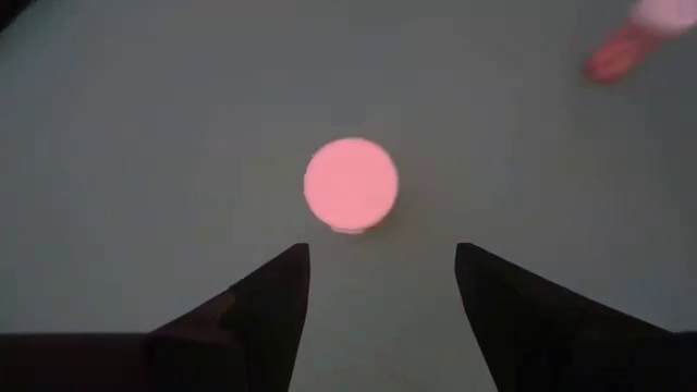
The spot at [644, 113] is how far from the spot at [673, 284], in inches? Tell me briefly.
Around 4.1 inches, point to point.
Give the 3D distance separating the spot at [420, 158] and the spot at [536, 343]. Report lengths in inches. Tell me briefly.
I get 6.8 inches.
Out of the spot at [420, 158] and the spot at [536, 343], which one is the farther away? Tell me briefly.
The spot at [420, 158] is further.
